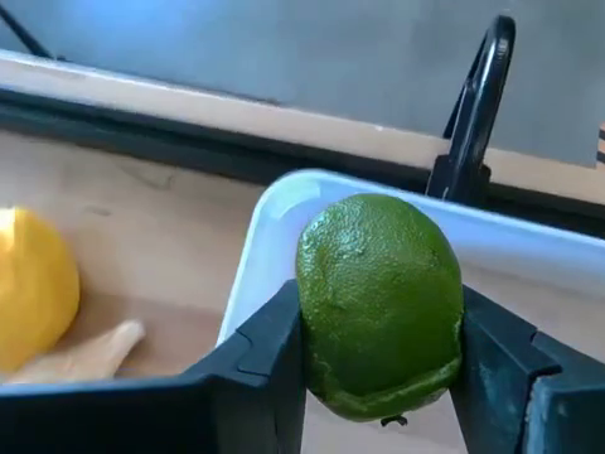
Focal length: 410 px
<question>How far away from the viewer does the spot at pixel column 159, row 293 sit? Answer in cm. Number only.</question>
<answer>20.8</answer>
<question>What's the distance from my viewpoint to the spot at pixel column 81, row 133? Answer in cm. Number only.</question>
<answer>21.9</answer>
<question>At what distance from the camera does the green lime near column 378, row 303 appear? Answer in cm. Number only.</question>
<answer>8.0</answer>
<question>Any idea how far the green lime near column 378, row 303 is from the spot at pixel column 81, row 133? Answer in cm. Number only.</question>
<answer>19.8</answer>
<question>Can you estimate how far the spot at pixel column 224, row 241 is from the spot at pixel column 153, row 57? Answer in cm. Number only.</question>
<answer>118.0</answer>
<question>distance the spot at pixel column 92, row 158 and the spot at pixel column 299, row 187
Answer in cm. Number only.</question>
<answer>14.2</answer>
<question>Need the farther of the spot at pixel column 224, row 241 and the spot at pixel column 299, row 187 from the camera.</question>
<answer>spot at pixel column 224, row 241</answer>
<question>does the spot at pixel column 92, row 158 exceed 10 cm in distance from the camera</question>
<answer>yes</answer>
